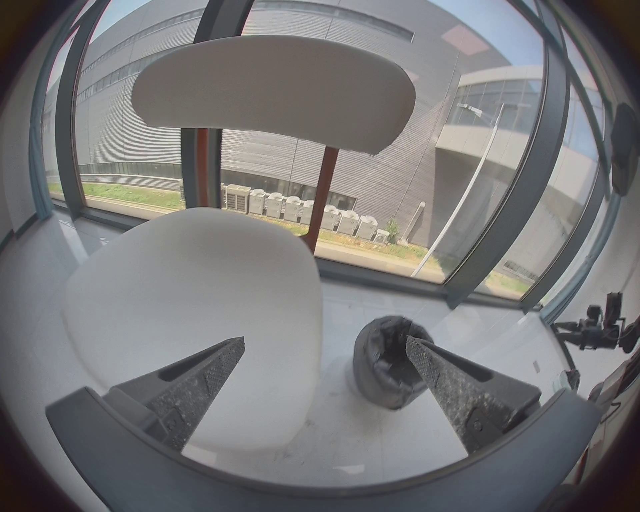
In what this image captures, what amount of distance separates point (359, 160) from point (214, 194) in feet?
2.030

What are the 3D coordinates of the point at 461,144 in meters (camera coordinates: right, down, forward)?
(0.616, -0.485, 0.537)

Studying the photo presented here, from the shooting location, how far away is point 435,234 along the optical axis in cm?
80.7

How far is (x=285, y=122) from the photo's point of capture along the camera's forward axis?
19.8 cm

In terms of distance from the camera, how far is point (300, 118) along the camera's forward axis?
192mm

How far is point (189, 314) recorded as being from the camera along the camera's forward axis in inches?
6.66

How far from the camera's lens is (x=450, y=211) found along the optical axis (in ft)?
2.378

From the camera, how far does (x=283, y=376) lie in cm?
15.3

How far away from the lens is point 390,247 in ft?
2.844

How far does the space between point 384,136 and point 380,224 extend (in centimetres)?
63.2

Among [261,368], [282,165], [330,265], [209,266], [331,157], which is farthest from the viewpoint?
[330,265]

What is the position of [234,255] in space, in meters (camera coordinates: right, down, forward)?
(-0.136, -0.001, 0.257)

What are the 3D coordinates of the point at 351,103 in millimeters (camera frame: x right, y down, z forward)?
(39, -186, 166)

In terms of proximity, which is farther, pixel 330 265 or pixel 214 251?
pixel 330 265

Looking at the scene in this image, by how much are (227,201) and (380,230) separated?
73.6 cm

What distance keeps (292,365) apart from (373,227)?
29.19 inches

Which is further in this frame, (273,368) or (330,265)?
(330,265)

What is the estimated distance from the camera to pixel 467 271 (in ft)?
2.798

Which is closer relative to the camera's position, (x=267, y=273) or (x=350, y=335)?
(x=267, y=273)

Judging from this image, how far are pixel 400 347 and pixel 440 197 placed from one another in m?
0.676

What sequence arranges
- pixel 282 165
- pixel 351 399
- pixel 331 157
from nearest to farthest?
1. pixel 331 157
2. pixel 351 399
3. pixel 282 165

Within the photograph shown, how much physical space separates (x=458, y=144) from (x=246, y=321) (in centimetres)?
95.4

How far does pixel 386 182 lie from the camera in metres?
0.668
